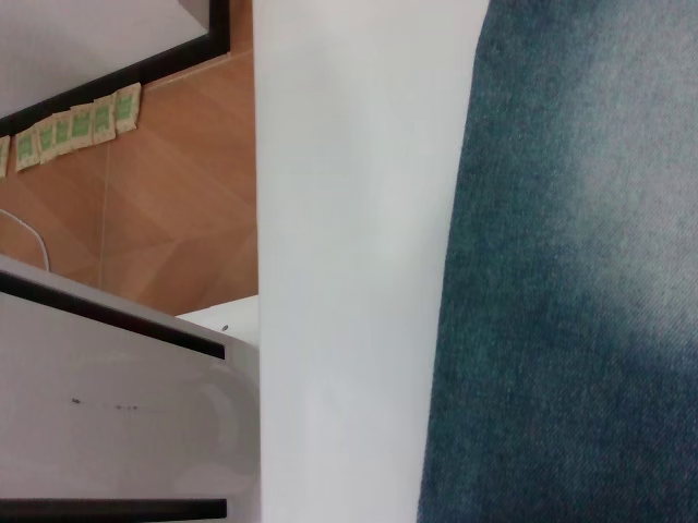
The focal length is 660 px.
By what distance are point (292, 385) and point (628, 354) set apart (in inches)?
4.81

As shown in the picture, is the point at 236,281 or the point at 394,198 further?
the point at 236,281

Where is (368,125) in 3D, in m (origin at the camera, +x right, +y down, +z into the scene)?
(0.005, -0.056, 0.268)

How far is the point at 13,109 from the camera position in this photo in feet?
4.890

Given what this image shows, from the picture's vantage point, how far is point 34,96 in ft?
4.762

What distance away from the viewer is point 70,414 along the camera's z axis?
0.459 m

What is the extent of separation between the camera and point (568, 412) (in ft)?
0.780

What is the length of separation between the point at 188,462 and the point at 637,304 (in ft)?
1.440

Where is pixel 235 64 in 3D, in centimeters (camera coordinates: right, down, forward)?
(-23.8, -39.5, 131.5)

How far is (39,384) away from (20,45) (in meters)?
1.090

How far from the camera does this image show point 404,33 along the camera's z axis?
10.69 inches

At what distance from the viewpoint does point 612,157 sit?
0.249 meters

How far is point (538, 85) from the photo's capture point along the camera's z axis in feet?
0.838

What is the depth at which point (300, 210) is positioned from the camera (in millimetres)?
269

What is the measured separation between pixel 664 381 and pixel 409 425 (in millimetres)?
89

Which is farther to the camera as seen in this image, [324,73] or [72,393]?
[72,393]

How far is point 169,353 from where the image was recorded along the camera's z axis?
0.575 metres

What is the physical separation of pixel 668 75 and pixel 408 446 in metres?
0.167

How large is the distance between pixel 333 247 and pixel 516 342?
0.259ft

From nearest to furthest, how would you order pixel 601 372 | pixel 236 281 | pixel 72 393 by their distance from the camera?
pixel 601 372 < pixel 72 393 < pixel 236 281

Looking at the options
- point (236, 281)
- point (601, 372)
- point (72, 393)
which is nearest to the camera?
point (601, 372)

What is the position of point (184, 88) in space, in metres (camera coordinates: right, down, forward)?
(-0.347, -0.357, 1.352)

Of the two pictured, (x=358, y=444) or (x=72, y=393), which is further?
(x=72, y=393)
